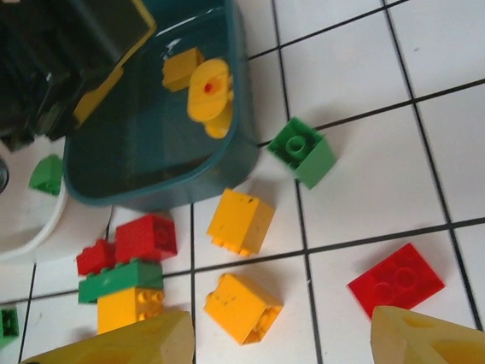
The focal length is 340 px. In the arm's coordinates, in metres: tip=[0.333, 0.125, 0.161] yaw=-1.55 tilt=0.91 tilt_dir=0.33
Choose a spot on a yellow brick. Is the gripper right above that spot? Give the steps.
Yellow brick: at (245, 310)
Spot straight below the gripper: (364, 333)
Error right in the image ≈ -0.071 m
Error up in the image ≈ 0.015 m
Image right, in the arm's axes = (cos(yaw), sin(yaw)) = (cos(-1.55), sin(-1.55)) = (0.021, -1.000)
Image up, in the arm's axes = (-sin(yaw), cos(yaw)) = (1.000, 0.021)
Move = error right * image right + error up * image up = -0.071 * (0.021, -1.000) + 0.015 * (1.000, 0.021) = (0.014, 0.071) m
New position = tip + move = (0.333, 0.125) + (0.014, 0.071) = (0.347, 0.196) m
Distance to move = sqrt(0.014^2 + 0.071^2) = 0.072 m
Lined up (within 0.02 m)? 0.072 >= 0.02, so no
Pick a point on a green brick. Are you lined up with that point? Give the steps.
Green brick: at (139, 273)
Spot straight below the gripper: (364, 333)
Error right in the image ≈ -0.166 m
Error up in the image ≈ 0.047 m
Image right, in the arm's axes = (cos(yaw), sin(yaw)) = (cos(-1.55), sin(-1.55)) = (0.021, -1.000)
Image up, in the arm's axes = (-sin(yaw), cos(yaw)) = (1.000, 0.021)
Move = error right * image right + error up * image up = -0.166 * (0.021, -1.000) + 0.047 * (1.000, 0.021) = (0.044, 0.167) m
New position = tip + move = (0.333, 0.125) + (0.044, 0.167) = (0.377, 0.292) m
Distance to move = sqrt(0.044^2 + 0.167^2) = 0.173 m
Lined up (within 0.02 m)? 0.173 >= 0.02, so no
